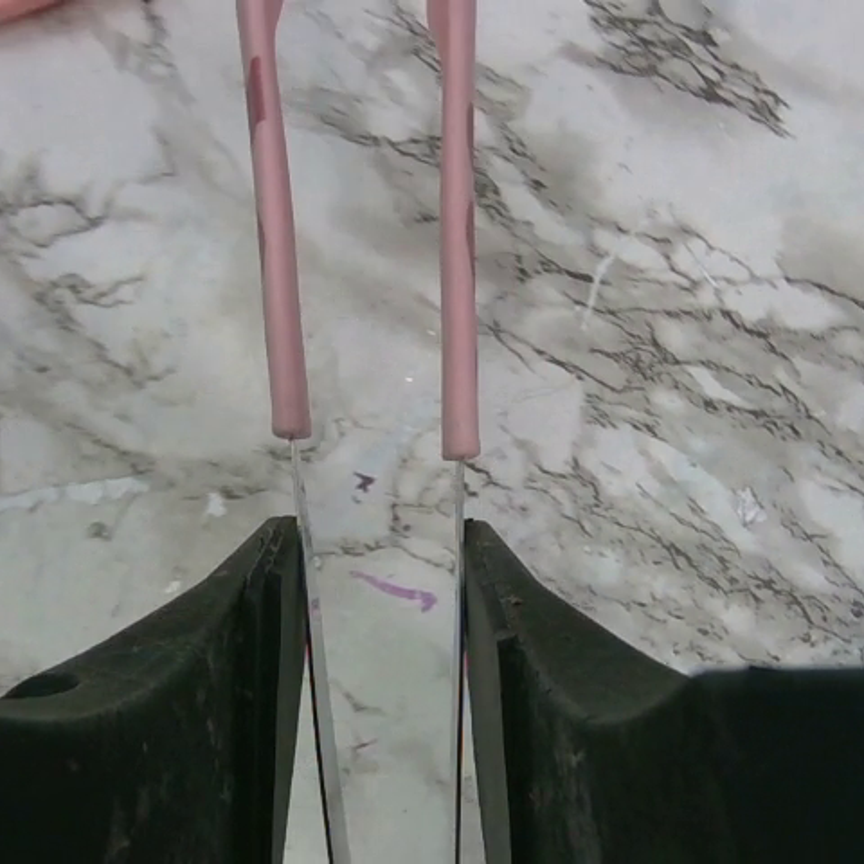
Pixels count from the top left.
Need the left-right offset of the tweezers located at x=276, y=243 wrt the fingertips. (Unit: cm) Round it.

2 left

How far from the camera would you say the tweezers located at x=276, y=243 is (cm)? Round it. Leave out the unit.

14

